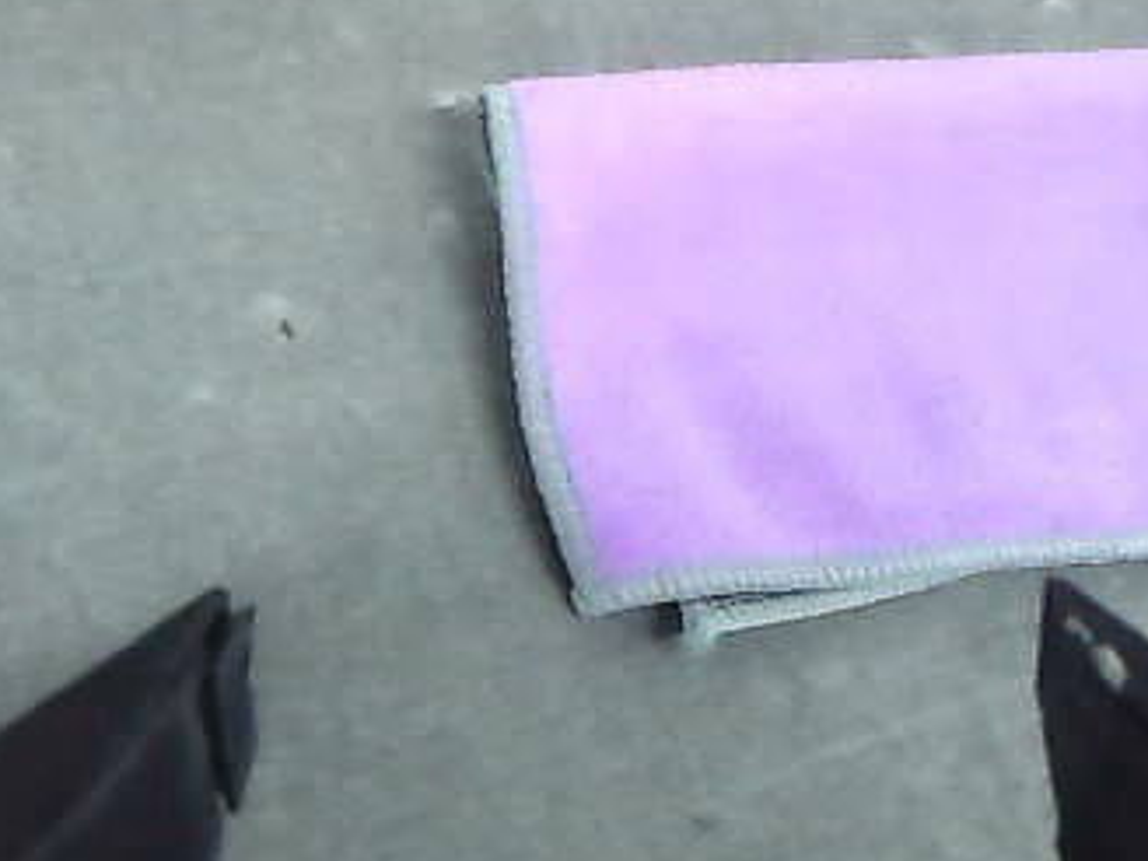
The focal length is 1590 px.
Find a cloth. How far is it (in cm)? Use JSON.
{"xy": [869, 330], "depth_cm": 34.2}
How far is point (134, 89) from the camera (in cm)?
33.4
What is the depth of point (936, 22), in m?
0.417
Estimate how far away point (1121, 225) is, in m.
0.385
